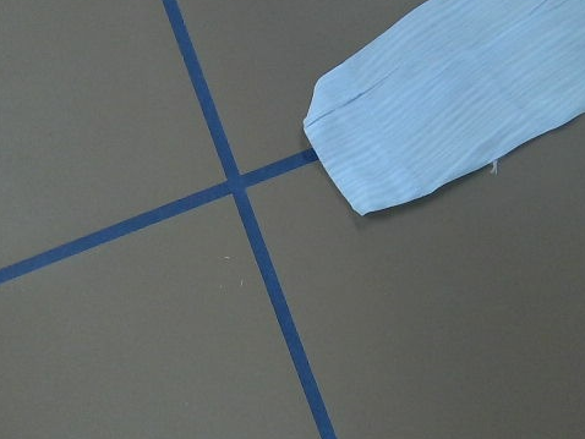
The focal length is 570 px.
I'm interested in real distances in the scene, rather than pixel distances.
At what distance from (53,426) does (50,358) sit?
4.7 cm

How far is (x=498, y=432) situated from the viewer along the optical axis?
38.1 centimetres

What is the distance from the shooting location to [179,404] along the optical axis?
40.0 cm

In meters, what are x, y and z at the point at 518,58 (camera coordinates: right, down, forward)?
(0.161, -0.115, 0.402)

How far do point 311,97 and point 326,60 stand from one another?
0.029 meters

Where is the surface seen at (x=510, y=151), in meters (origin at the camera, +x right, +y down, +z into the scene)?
(0.154, -0.048, 0.397)

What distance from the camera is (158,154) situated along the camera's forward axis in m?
0.418

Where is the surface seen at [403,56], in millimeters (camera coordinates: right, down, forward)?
(80, -117, 409)

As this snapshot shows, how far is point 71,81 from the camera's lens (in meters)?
0.428

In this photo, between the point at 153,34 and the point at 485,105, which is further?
the point at 153,34

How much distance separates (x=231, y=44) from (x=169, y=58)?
4.7 cm

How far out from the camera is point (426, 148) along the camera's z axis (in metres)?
0.400

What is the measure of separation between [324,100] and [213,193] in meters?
0.105

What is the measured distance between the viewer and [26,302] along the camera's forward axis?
0.415 meters

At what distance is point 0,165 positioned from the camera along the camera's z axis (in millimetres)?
427

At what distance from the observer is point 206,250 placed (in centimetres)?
40.9

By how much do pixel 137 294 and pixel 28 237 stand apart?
0.091 meters

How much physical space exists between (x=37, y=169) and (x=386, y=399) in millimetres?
301

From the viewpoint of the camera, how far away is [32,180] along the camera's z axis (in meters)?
0.424

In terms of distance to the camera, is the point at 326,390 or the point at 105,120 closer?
the point at 326,390

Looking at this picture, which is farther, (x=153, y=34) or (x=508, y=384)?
(x=153, y=34)
